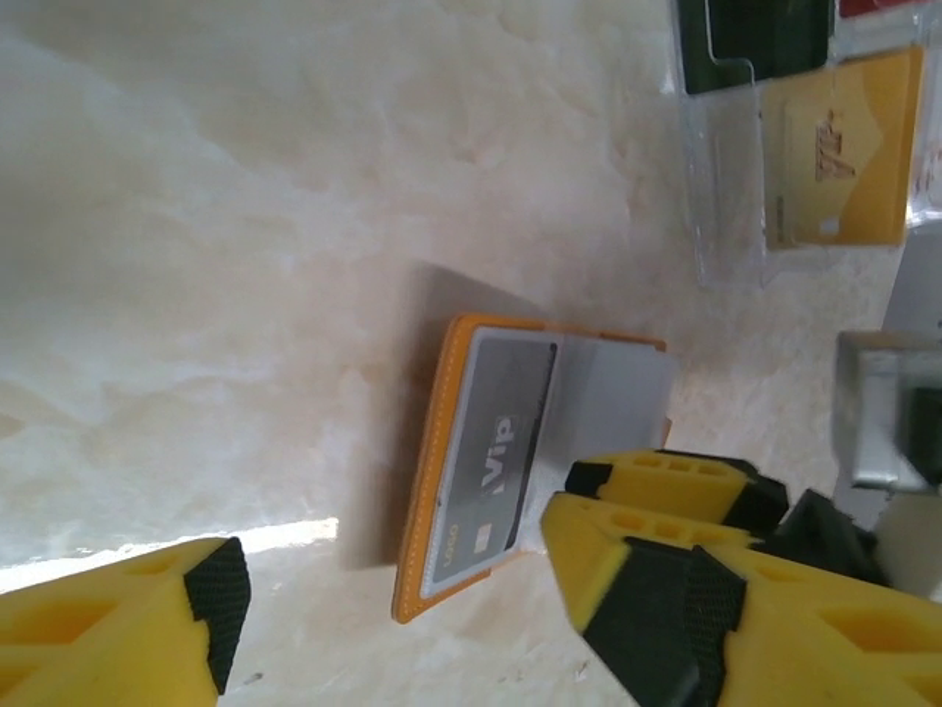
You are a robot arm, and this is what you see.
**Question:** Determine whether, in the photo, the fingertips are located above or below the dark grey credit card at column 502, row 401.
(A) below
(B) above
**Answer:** A

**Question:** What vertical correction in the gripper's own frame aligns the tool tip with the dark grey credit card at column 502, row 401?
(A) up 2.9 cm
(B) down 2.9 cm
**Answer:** B

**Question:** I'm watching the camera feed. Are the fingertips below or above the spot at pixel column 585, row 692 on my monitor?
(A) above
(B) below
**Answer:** A

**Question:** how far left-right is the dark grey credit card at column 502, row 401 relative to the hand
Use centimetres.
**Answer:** right 1.3 cm

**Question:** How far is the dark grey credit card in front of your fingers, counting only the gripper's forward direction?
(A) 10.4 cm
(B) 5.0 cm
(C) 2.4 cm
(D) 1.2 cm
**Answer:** A

